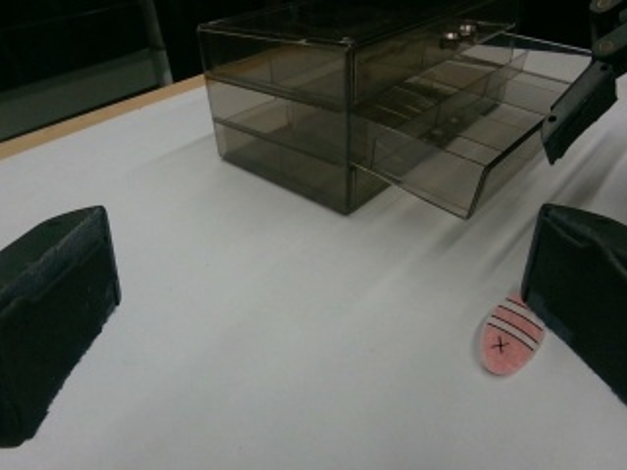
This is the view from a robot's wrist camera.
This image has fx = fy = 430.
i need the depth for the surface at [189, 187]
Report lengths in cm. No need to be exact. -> 32 centimetres.
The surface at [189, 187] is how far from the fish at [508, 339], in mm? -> 237 millimetres.
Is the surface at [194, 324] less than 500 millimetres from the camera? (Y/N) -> Y.
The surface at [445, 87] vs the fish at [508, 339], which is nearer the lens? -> The fish at [508, 339].
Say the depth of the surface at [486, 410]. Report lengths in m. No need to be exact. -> 0.17 metres.
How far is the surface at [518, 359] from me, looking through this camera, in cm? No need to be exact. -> 19 centimetres.
